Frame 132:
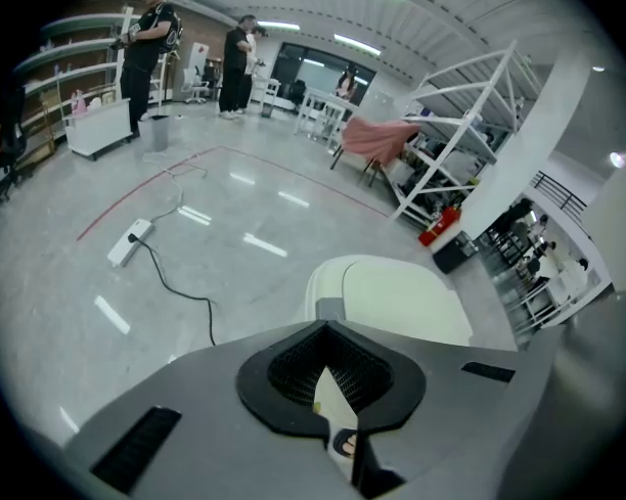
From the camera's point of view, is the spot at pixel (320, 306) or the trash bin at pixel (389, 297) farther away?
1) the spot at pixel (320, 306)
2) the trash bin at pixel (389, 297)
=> 2
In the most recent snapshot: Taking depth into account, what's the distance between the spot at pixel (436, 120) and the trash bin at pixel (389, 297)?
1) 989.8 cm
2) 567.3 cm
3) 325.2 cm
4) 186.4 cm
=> 4
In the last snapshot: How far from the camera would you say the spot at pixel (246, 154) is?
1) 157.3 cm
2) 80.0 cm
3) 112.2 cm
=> 3
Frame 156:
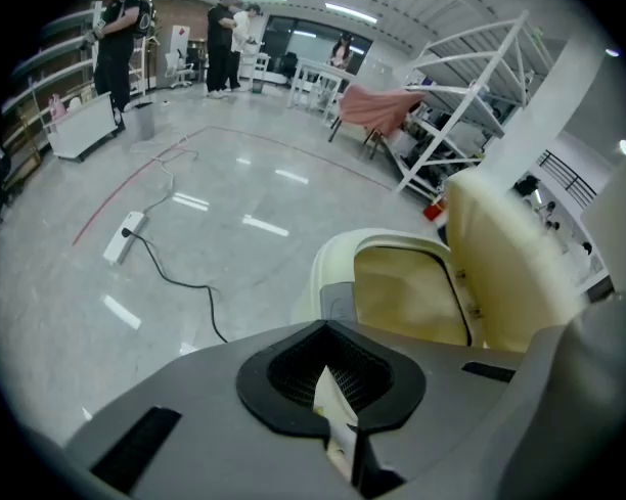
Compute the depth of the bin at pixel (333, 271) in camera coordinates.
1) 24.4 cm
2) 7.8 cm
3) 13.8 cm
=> 3
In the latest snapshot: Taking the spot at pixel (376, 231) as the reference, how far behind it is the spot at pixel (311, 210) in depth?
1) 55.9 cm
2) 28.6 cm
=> 1
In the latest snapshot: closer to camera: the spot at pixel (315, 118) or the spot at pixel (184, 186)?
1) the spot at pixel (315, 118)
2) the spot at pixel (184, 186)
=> 2
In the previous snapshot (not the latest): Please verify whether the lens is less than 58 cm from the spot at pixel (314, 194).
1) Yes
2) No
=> 2
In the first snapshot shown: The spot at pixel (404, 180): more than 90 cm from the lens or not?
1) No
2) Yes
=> 2
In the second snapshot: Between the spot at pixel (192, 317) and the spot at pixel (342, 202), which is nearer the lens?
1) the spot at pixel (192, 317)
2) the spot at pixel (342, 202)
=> 1
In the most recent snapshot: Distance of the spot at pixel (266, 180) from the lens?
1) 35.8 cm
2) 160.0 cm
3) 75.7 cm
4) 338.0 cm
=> 3
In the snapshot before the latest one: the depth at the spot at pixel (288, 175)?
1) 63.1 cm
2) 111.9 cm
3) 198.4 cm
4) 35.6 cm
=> 2
